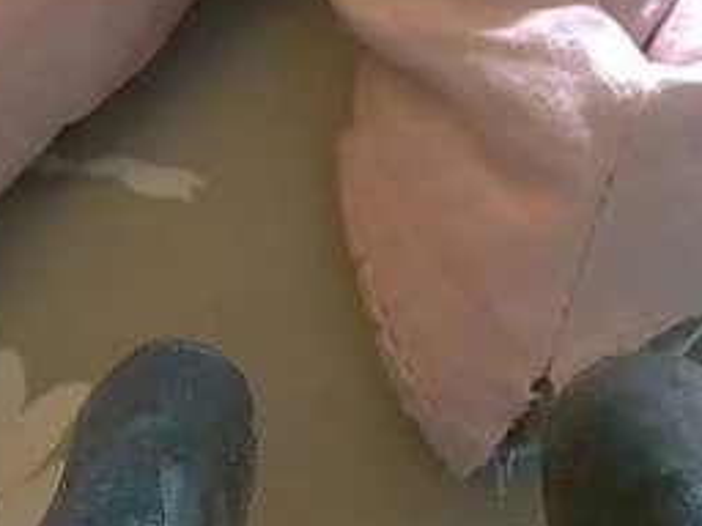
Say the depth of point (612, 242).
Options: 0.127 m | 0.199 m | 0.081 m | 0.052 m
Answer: 0.127 m
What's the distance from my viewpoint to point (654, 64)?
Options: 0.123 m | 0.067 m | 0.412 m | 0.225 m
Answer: 0.123 m
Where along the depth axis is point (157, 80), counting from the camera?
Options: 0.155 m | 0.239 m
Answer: 0.155 m
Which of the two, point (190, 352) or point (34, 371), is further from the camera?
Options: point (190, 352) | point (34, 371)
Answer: point (34, 371)
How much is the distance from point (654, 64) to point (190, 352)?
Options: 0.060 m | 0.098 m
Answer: 0.060 m
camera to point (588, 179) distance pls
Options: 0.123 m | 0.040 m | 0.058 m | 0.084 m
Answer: 0.123 m
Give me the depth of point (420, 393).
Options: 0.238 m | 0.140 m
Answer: 0.140 m
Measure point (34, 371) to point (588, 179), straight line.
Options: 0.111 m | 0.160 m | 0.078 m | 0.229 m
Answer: 0.078 m
